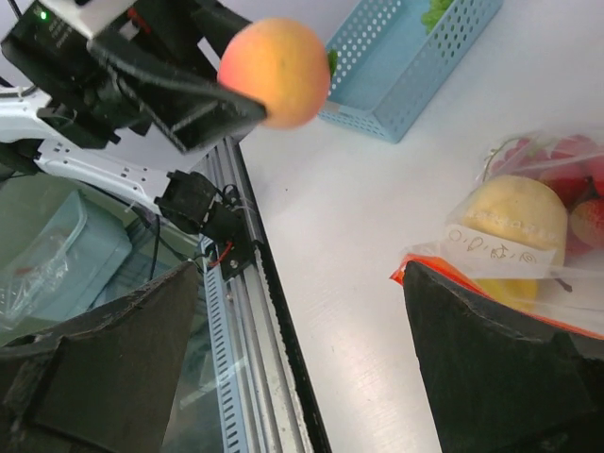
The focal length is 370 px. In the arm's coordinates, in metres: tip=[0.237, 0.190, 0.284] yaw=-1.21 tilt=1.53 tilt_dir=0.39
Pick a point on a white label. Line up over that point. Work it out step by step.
White label: pixel (495, 241)
Spot straight below the gripper: (489, 385)
Offset right in the picture ≈ 0.056 m
Offset up in the picture ≈ 0.076 m
Picture right, in the arm's axes = (cos(yaw), sin(yaw)) = (cos(-1.21), sin(-1.21)) = (0.353, -0.936)
Picture up, in the arm's axes = (-sin(yaw), cos(yaw)) = (0.936, 0.353)
Move = offset right × picture right + offset up × picture up = 0.056 × (0.353, -0.936) + 0.076 × (0.936, 0.353) = (0.091, -0.026) m
Target = tip + move = (0.237, 0.190) + (0.091, -0.026) = (0.328, 0.164) m
Length of the move = √(0.091² + (-0.026)²) = 0.095 m
Lined up before moving (within 0.02 m)? 0.095 ≥ 0.02, so no
